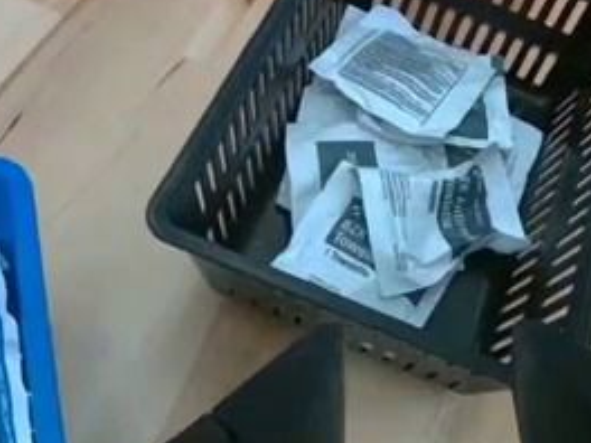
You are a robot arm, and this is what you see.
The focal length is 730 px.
What distance separates the spot at (x=466, y=61) from the spot at (x=484, y=325)?
[A] 10.4 centimeters
[B] 6.4 centimeters
[C] 17.1 centimeters
[D] 27.9 centimeters
=> A
What distance separates the spot at (x=166, y=305) from the spot at (x=305, y=23)?
[A] 6.2 centimeters
[B] 16.7 centimeters
[C] 10.2 centimeters
=> C
What distance separates the spot at (x=381, y=30) from the spot at (x=495, y=253)?
[A] 9.7 centimeters
[B] 15.3 centimeters
[C] 3.9 centimeters
[D] 6.2 centimeters
=> A
Work out how far the spot at (x=495, y=253) is from the camera's viewpoint.
[A] 41.6 centimeters
[B] 24.1 centimeters
[C] 71.8 centimeters
[D] 14.0 centimeters
=> B
the camera and the spot at (x=381, y=30) more than 20 centimeters apart?
[A] Yes
[B] No
=> A
Looking at this photo, what's the depth of the spot at (x=247, y=198)?
[A] 49.3 centimeters
[B] 23.5 centimeters
=> B
In this picture, how far from the camera is the spot at (x=484, y=325)?
[A] 22.6 centimeters
[B] 40.5 centimeters
=> A
depth of the spot at (x=166, y=305)
[A] 37.8 centimeters
[B] 22.7 centimeters
=> B
